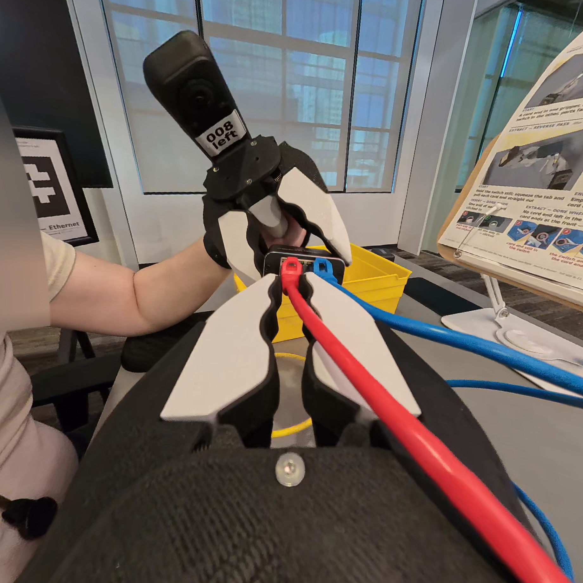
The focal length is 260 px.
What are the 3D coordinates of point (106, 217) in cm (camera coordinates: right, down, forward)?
(-167.0, -67.1, 232.1)

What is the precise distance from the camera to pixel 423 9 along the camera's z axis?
2.62 meters

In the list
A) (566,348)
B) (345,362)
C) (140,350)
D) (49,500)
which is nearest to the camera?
(345,362)

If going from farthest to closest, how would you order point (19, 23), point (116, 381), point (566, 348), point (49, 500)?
point (19, 23) → point (566, 348) → point (116, 381) → point (49, 500)

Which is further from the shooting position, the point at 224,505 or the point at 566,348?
the point at 566,348

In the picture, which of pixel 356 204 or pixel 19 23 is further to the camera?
pixel 356 204

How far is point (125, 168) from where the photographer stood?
2389mm

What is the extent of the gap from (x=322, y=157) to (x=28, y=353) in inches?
121.49

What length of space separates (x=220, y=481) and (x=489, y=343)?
89 mm

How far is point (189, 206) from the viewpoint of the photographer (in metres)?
2.68

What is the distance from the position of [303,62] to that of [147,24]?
137.8 cm

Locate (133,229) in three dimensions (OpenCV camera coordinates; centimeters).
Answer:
(-160.5, -62.8, 260.3)

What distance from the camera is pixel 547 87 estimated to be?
0.38 metres

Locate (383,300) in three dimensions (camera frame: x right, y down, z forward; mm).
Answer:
(170, 16, 470)

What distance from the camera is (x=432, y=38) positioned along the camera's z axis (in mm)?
2746

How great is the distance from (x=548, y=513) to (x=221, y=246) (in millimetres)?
362

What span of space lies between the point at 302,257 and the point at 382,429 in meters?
0.12

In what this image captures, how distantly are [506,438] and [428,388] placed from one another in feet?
1.06

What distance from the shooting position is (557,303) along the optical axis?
215.7 cm

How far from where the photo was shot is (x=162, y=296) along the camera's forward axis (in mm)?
374

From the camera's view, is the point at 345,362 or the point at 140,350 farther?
the point at 140,350

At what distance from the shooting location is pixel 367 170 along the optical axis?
3.21m

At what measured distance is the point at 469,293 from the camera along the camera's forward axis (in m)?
0.62
